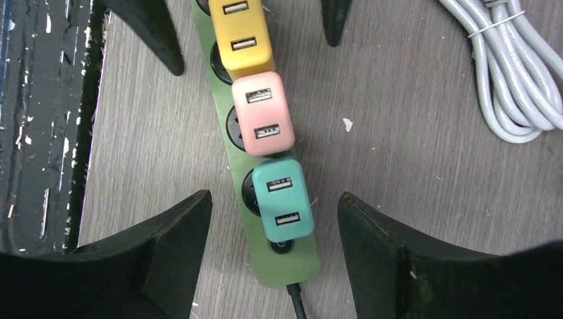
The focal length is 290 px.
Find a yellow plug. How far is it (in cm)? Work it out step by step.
Pixel: (237, 16)
Edges: (217, 41), (267, 30)
Apparent span = √((267 − 217)² + (41 − 30)²) = 51 px
Real span ≈ 2.5 cm
Depth = focal length × real span ÷ apparent span = 290 × 2.5 ÷ 51 = 14.2 cm
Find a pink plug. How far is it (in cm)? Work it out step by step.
Pixel: (259, 93)
Edges: (254, 74), (272, 153)
Apparent span = √((272 − 254)² + (153 − 74)²) = 81 px
Real span ≈ 4.0 cm
Depth = focal length × real span ÷ apparent span = 290 × 4.0 ÷ 81 = 14.3 cm
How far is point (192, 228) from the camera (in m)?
0.118
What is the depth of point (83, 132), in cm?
21.9
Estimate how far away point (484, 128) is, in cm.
21.8
